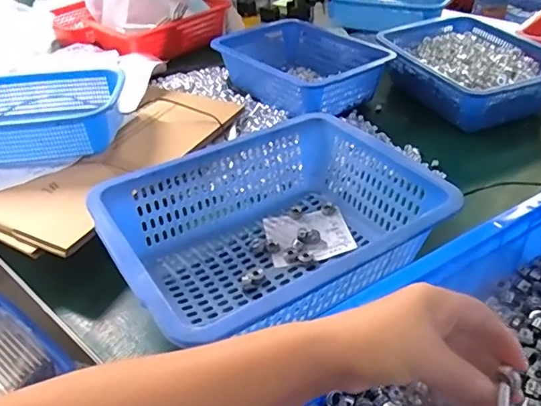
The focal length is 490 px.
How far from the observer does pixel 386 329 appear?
32.3 cm

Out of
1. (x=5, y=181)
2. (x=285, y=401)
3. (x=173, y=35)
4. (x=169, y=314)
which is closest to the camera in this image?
(x=285, y=401)

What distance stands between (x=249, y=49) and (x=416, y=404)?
0.78 m

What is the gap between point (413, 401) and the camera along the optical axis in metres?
0.45

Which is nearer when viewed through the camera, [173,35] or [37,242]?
[37,242]

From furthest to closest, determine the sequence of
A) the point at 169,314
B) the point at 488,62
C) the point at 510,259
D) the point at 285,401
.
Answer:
the point at 488,62, the point at 510,259, the point at 169,314, the point at 285,401

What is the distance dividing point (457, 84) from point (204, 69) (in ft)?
1.73

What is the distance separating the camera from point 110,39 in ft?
3.56

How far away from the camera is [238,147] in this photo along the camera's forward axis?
2.134 feet

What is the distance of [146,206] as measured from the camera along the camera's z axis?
606 millimetres

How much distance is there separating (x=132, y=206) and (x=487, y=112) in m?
0.59

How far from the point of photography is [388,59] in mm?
881

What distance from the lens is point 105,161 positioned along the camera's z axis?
28.74 inches

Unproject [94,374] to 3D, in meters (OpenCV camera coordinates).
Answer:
(-0.111, 0.108, 0.311)

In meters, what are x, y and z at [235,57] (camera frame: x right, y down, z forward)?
(-0.069, -0.286, 0.972)

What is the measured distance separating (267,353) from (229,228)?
1.219 feet

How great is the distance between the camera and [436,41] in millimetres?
987

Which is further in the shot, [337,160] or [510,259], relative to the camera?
[337,160]

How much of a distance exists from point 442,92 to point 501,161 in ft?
0.51

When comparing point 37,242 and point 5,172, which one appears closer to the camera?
point 37,242

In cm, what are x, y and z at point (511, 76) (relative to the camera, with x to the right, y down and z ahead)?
(41.1, -21.5, 83.6)

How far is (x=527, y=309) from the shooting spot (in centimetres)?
51.0

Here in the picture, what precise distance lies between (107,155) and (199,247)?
0.22 meters
